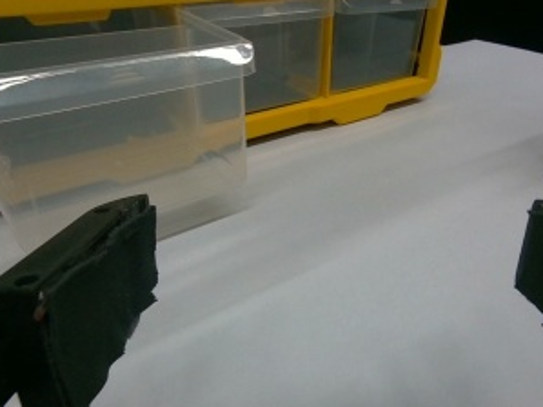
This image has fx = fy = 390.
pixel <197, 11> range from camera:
24.9 cm
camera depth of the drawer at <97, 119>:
16.8 cm
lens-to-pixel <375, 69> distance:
35.8 cm
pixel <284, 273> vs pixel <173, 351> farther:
Pixel <284, 273>
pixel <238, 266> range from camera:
20.4 cm
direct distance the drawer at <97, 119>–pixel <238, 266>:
9.4 cm
